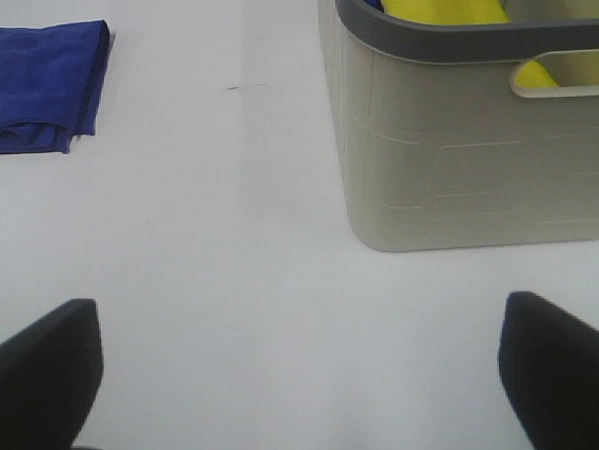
Could you estimate how far the yellow cloth near [446, 2] is from the camera? Tell me briefly.
The depth is 485 mm.
Estimate the distance from the camera to point [420, 378]. Tell me briefly.
The depth is 364 mm.
The yellow cloth near [446, 2] is how far from point [492, 230]? Tell me briefly.
Looks like 227 mm.
depth check: point [134, 57] beyond point [517, 82]?
Yes
Less than 820 mm from the camera: is that where point [503, 420] is?
Yes
Need depth of point [492, 230] from the camera. Tell me briefly.
I'd estimate 397 mm.
Using depth, how far is point [251, 295] from point [130, 332]? Tell me briefly.
Around 89 mm, point to point.
